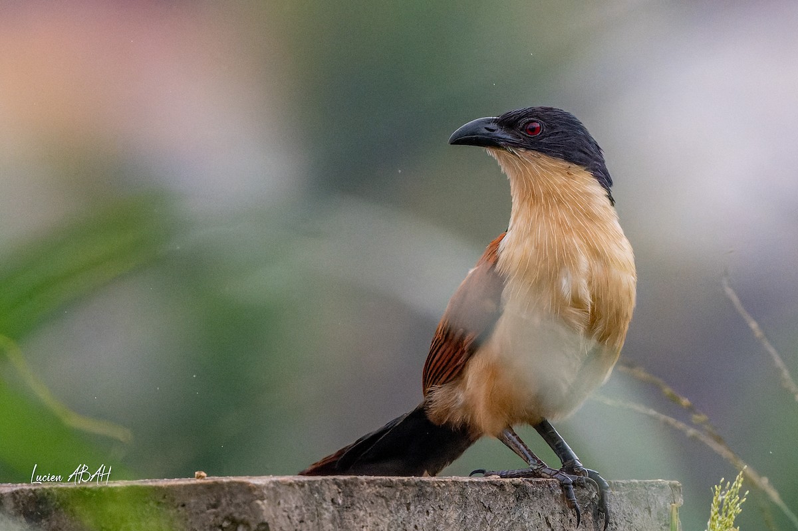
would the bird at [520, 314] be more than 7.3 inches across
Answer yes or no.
no
